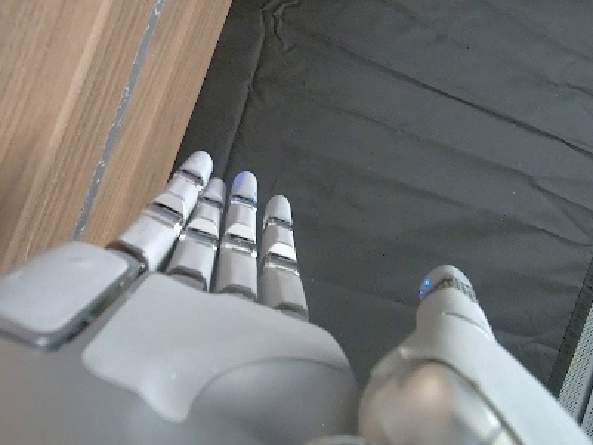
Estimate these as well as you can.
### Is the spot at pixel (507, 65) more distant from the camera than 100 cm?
No

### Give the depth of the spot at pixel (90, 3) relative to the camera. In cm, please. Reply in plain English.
Depth: 20 cm.

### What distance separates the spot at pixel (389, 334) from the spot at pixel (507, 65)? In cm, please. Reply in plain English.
Somewhere around 52 cm.

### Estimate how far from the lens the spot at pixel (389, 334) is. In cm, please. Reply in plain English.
It's about 65 cm away.

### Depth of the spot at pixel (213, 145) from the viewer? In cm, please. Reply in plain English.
That's 58 cm.

